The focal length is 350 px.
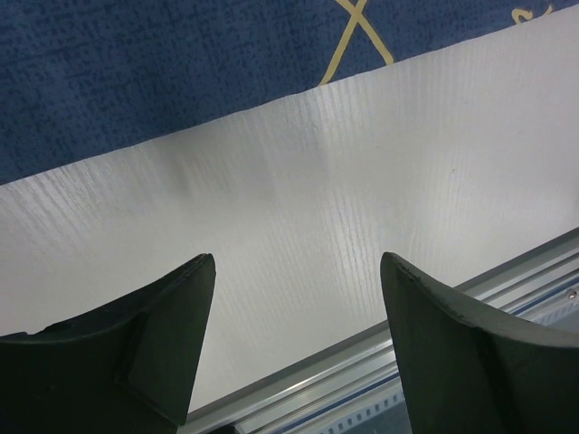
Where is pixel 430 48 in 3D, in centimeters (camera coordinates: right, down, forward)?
(6.6, -8.2, 16.9)

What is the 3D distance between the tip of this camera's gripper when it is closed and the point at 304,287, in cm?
9.4

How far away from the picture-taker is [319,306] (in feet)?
0.838

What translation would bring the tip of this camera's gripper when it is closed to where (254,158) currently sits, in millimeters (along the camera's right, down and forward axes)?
(-20, -48, 24)

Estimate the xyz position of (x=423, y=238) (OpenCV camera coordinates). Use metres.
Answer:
(0.094, 0.015, 0.255)

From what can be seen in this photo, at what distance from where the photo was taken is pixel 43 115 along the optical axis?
12.8 cm

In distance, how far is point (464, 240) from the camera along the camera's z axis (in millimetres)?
276

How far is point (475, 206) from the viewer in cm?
25.7

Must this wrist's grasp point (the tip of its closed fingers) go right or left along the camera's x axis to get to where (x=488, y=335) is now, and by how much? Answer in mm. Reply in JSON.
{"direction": "right", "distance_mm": 35}

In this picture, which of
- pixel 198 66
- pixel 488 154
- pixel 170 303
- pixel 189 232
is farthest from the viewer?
pixel 488 154

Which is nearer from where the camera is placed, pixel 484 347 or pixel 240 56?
pixel 484 347

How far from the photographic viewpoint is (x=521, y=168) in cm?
25.2

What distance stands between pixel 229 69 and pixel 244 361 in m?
0.203

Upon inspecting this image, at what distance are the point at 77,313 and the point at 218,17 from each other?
162 mm

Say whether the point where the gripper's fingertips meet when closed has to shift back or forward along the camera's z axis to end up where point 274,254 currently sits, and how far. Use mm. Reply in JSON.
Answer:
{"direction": "forward", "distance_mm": 63}

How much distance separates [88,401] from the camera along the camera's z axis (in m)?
0.063

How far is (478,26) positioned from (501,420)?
17.7cm

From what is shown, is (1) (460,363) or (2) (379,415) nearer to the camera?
(1) (460,363)

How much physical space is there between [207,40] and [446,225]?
0.203m

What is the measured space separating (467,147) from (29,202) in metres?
0.236

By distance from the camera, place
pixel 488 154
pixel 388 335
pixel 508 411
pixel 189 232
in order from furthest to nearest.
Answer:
pixel 388 335, pixel 488 154, pixel 189 232, pixel 508 411

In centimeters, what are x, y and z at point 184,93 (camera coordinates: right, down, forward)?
(-4.4, -5.0, 14.2)

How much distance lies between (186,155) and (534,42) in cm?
19.9

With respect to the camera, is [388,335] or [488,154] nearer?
[488,154]

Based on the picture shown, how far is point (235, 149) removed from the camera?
0.548 feet

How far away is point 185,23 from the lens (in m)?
0.131

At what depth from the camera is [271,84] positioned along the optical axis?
0.502 ft
